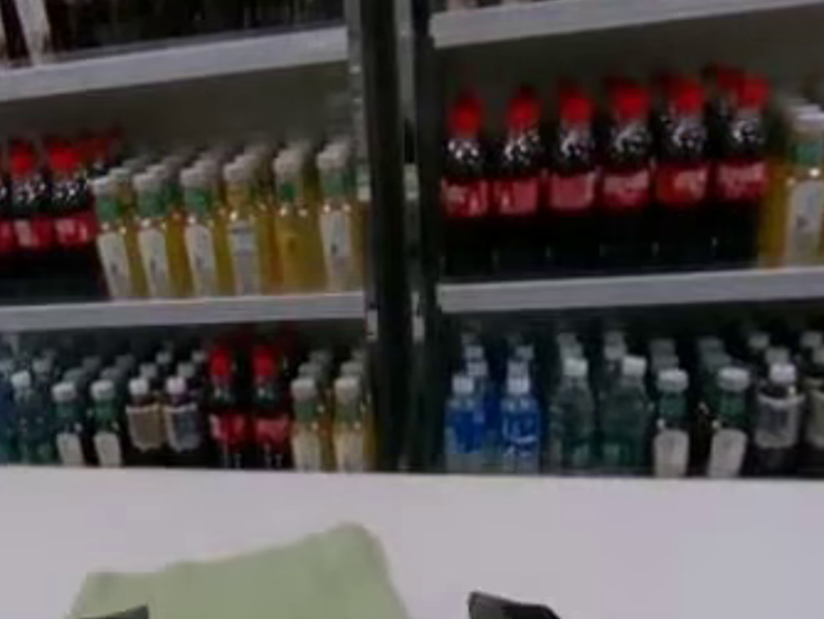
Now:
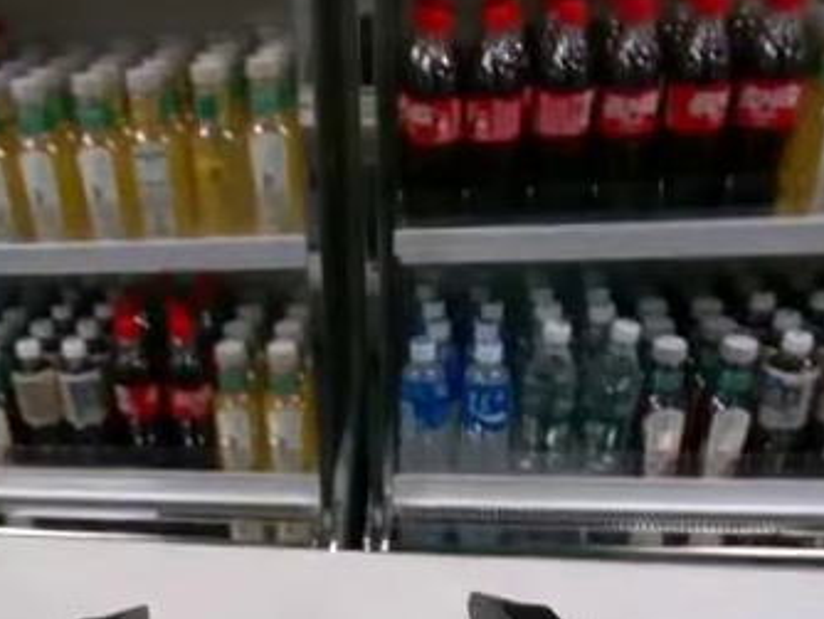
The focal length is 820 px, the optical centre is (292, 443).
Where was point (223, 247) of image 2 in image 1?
[298, 302]
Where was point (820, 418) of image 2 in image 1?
[808, 438]
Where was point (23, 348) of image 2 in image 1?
[134, 386]
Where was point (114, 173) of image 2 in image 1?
[212, 245]
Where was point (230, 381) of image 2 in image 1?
[304, 411]
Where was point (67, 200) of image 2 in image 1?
[174, 267]
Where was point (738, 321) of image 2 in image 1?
[736, 357]
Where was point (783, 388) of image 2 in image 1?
[772, 412]
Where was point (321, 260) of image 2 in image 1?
[377, 312]
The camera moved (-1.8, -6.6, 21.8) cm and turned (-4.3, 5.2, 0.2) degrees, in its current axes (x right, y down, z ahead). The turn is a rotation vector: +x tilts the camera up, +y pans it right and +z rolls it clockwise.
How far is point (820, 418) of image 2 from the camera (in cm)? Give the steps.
Same point in image 1: (808, 438)
Lens distortion: small
Without the rotation = (808, 438) rotated by (4.3, -5.2, -0.2) degrees = (711, 376)
Disparity in x = 711 − 820 = -109 px
Pixels from centre = 711 − 292 = 419 px
Depth = (focal length × move right − pixels from centre × move ahead) / disparity = (820 × (-1.8) − 419 × 21.8) / (-109) = (-1476 − 9134.2) / (-109) = -10610.2 / (-109) = 97.3 cm
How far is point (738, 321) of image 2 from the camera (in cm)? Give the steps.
Same point in image 1: (736, 357)
Lens distortion: small
Without the rotation = (736, 357) rotated by (4.3, -5.2, -0.2) degrees = (648, 298)
Disparity in x = 648 − 738 = -90 px
Pixels from centre = 648 − 292 = 356 px
Depth = (focal length × move right − pixels from centre × move ahead) / disparity = (820 × (-1.8) − 356 × 21.8) / (-90) = (-1476 − 7760.8) / (-90) = -9236.8 / (-90) = 102.6 cm
